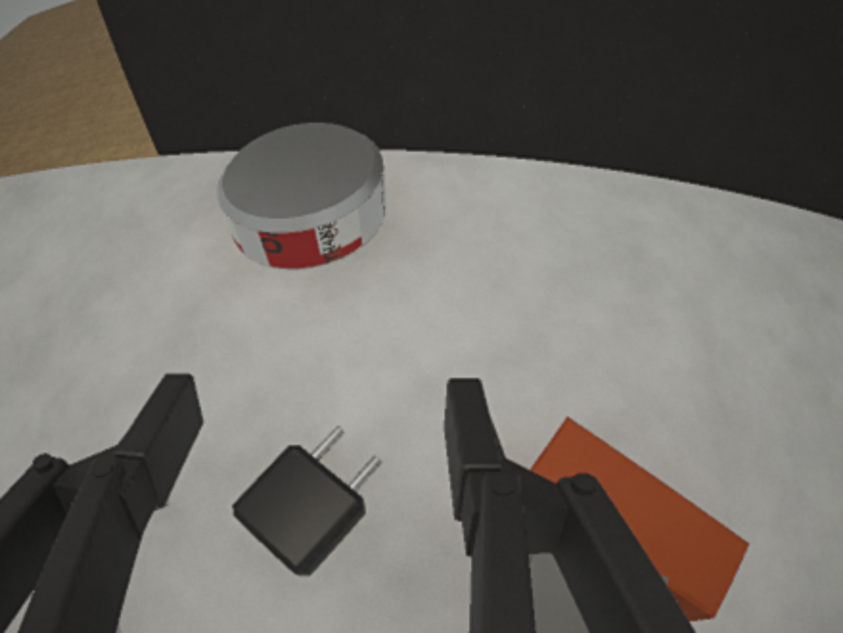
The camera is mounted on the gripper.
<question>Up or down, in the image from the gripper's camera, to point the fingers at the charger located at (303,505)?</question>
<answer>Down.</answer>
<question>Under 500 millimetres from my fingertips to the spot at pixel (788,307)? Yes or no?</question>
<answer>Yes.</answer>
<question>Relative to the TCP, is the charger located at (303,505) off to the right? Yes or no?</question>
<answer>No.</answer>
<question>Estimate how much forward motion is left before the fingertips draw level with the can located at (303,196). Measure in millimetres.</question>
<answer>133 millimetres.</answer>
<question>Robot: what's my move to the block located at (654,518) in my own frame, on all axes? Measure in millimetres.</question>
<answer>Right 101 millimetres / down 48 millimetres / forward 1 millimetre.</answer>
